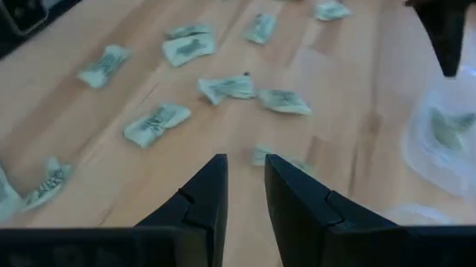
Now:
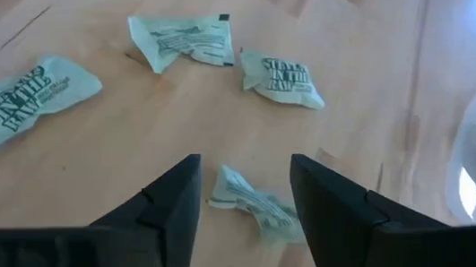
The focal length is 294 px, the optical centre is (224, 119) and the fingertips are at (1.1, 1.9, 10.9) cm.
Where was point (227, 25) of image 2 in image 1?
[249, 78]
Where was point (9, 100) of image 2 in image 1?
[153, 121]
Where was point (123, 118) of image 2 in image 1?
[202, 128]
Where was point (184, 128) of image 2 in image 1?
[233, 130]
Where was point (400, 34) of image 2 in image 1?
[360, 68]
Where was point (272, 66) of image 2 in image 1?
[276, 93]
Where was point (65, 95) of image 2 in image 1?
[175, 118]
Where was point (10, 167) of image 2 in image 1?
[155, 152]
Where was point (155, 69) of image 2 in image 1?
[214, 103]
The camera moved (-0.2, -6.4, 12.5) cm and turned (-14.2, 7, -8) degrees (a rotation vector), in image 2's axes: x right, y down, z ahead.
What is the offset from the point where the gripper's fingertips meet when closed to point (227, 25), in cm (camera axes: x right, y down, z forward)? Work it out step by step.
Same point in image 1: (249, 78)
Lens distortion: small, but the parallax is too slight for a reliable depth
Depth by eye ≈ 17.3 cm
Right of the camera = (x − centre x) × depth ÷ focal length = (227 − 224) × 17.3 ÷ 294 = 0.2 cm
Down from the camera = (y − centre y) × depth ÷ focal length = (25 − 119) × 17.3 ÷ 294 = -5.5 cm
Offset = (right, down, depth) − fingertips = (0.2, -5.5, 17.3) − (1.1, 1.9, 10.9) = (-0.9, -7.4, 6.4) cm
Between the fingers? no
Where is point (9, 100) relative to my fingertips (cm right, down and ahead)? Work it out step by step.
Same point in image 1: (153, 121)
Lens distortion: small
With the camera's turn undone = (153, 121) rotated by (14.2, -7, 8) degrees = (116, 32)
Disparity in x = 116 − 9 = 107 px
Pixels from centre = 116 − 224 = -108 px
Depth = (focal length × move right − pixels from centre × move ahead) ÷ disparity = (294 × (-0.2) − (-108) × 12.5) ÷ 107 = (-58.8 − (-1350)) ÷ 107 = 1291.2 ÷ 107 = 12.1 cm
Right of the camera ≈ -9.0 cm
Down from the camera ≈ -0.8 cm
Offset = (right, down, depth) − fingertips = (-9.0, -0.8, 12.1) − (1.1, 1.9, 10.9) = (-10.1, -2.7, 1.2) cm
Between the fingers? no
